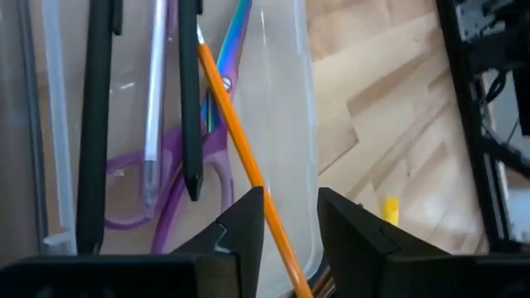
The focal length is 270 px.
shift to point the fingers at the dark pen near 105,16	left by 8.6 cm, then up by 7.3 cm
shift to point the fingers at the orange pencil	left by 3.6 cm, then up by 3.3 cm
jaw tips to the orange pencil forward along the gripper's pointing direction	5.7 cm
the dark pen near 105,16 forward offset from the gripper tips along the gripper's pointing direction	4.2 cm
